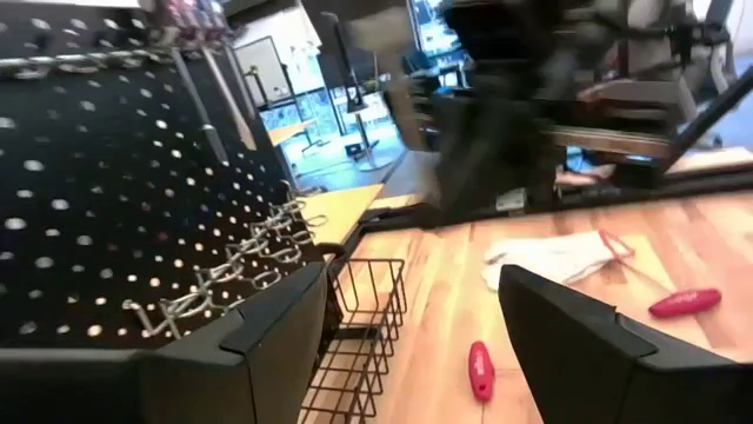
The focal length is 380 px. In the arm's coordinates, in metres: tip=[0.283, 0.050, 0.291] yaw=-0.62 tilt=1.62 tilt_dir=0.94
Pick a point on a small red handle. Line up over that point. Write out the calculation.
Small red handle: at (479, 368)
Where the gripper would land: below the image
Offset right in the image: about 0.030 m
Offset up in the image: about 0.245 m
Image right, in the arm's axes = (cos(yaw), sin(yaw)) = (cos(-0.62), sin(-0.62)) = (0.814, -0.581)
Image up, in the arm's axes = (-sin(yaw), cos(yaw)) = (0.581, 0.814)
Move = offset right * image right + offset up * image up = 0.030 * (0.814, -0.581) + 0.245 * (0.581, 0.814) = (0.167, 0.182) m
Target = tip + move = (0.283, 0.050) + (0.167, 0.182) = (0.450, 0.232) m
Length of the move = sqrt(0.167^2 + 0.182^2) = 0.247 m
Lined up before the move (within 0.02 m)? 0.247 >= 0.02, so no
